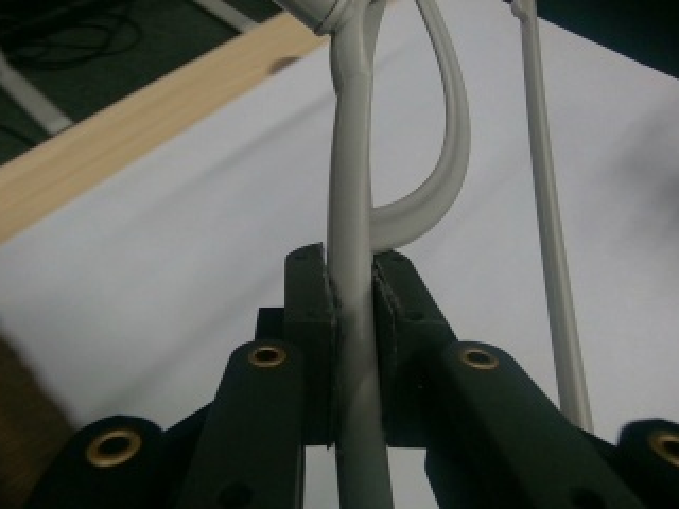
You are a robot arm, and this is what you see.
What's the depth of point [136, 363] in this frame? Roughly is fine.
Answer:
28 cm.
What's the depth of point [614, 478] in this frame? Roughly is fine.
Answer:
5 cm.
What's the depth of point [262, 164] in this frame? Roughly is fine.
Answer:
38 cm.
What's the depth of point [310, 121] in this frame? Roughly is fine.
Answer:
41 cm.
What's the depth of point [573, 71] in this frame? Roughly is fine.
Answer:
48 cm.
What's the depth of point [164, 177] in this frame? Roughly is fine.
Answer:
36 cm.
